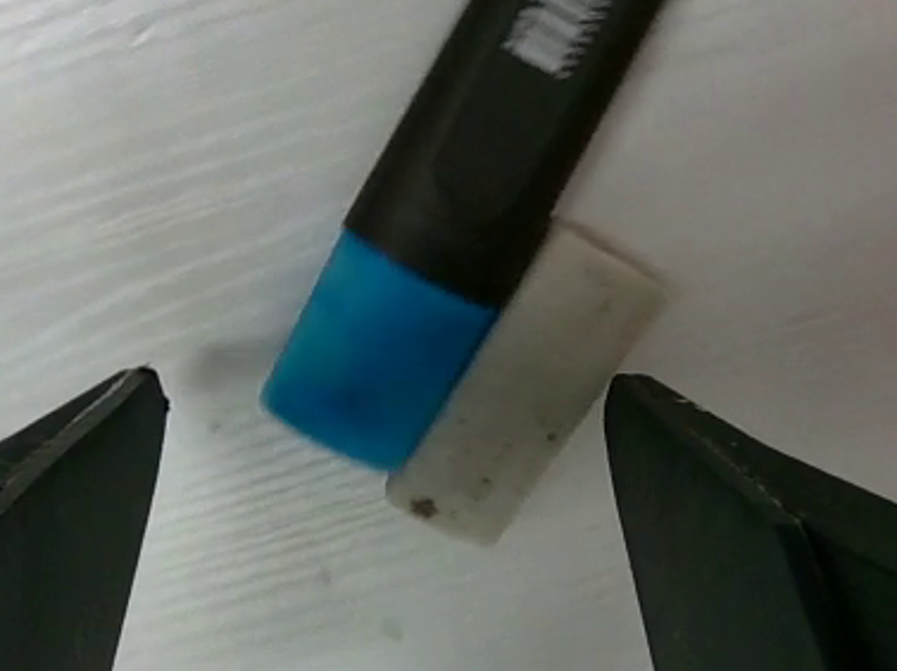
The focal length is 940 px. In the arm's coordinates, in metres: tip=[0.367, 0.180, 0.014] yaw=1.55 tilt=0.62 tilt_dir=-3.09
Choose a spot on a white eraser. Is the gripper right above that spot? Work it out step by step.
White eraser: at (586, 303)
Going straight down, the gripper lands at: (380, 393)
Error right in the image ≈ 0.033 m
Error up in the image ≈ 0.014 m
Image right, in the arm's axes = (cos(yaw), sin(yaw)) = (cos(1.55), sin(1.55)) = (0.021, 1.000)
Image up, in the arm's axes = (-sin(yaw), cos(yaw)) = (-1.000, 0.021)
Move = error right * image right + error up * image up = 0.033 * (0.021, 1.000) + 0.014 * (-1.000, 0.021) = (-0.013, 0.033) m
Goal = tip + move = (0.367, 0.180) + (-0.013, 0.033) = (0.354, 0.213) m
Distance to move = sqrt((-0.013)^2 + 0.033^2) = 0.035 m
Lined up (within 0.02 m)? 0.035 >= 0.02, so no
